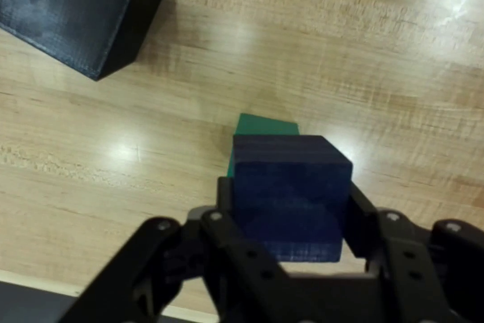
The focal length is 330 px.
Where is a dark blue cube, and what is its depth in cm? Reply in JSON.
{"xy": [293, 171], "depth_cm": 14.0}
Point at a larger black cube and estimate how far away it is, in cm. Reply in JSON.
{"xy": [88, 32], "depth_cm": 17.0}
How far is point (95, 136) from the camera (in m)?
0.27
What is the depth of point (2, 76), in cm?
25.7
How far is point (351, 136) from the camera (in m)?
0.25
